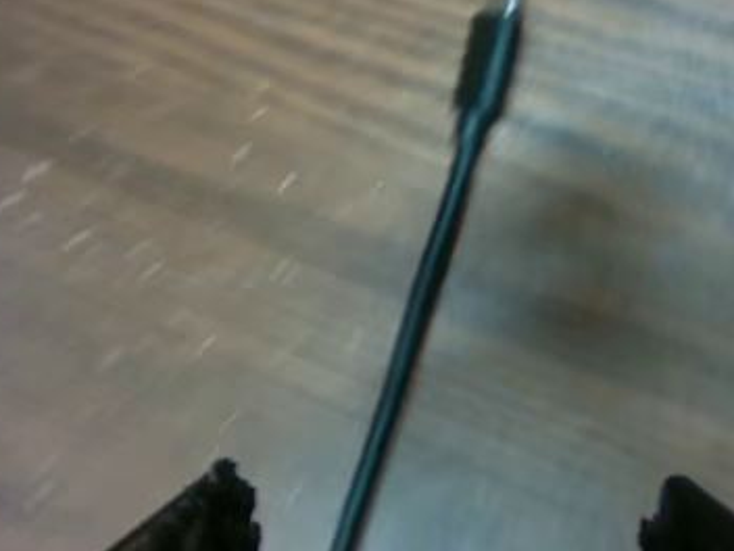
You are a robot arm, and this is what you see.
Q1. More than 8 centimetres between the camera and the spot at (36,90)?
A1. Yes

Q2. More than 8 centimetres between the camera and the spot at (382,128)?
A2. Yes

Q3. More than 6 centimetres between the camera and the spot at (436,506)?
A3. Yes

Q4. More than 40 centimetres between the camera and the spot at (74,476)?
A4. No

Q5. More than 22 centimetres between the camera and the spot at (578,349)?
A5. No

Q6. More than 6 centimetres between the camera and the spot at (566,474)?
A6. Yes

